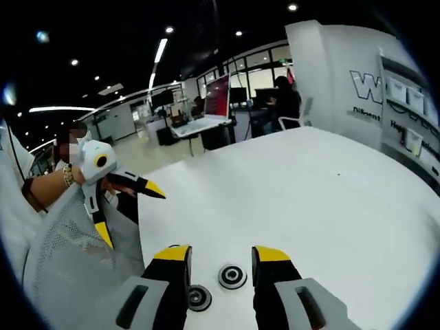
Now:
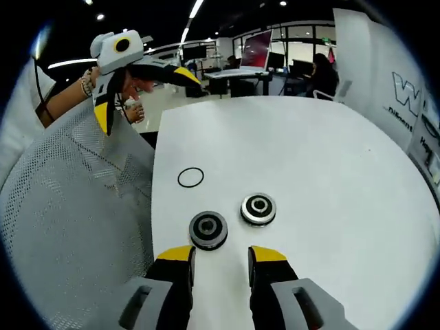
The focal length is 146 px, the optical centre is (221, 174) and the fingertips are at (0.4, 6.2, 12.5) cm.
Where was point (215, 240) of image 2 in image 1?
[203, 305]
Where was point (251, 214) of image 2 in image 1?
[227, 283]
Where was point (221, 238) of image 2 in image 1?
[207, 303]
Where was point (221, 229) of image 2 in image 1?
[205, 298]
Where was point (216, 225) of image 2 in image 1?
[202, 295]
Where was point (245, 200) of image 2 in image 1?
[221, 272]
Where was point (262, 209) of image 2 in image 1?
[235, 277]
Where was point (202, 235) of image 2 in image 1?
[192, 303]
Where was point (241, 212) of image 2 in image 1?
[220, 282]
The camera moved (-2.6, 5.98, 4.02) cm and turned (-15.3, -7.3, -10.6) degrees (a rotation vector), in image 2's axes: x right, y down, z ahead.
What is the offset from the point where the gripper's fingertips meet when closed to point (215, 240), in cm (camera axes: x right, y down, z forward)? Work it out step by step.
In image 1: (203, 305)
Lens distortion: too large to triangulate
Estimated depth ≈ 13.5 cm
Right of the camera ≈ -0.6 cm
Down from the camera ≈ 6.7 cm
Offset = (right, down, depth) − fingertips = (-0.6, 6.7, 13.5) − (0.4, 6.2, 12.5) = (-1.0, 0.5, 1.0) cm
Between the fingers? maybe
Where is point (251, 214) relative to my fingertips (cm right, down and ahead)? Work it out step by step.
In image 1: (227, 283)
Lens distortion: too large to triangulate
Estimated depth ≈ 15.5 cm
Right of the camera ≈ 3.3 cm
Down from the camera ≈ 4.4 cm
Offset = (right, down, depth) − fingertips = (3.3, 4.4, 15.5) − (0.4, 6.2, 12.5) = (2.9, -1.8, 3.0) cm
Between the fingers? no
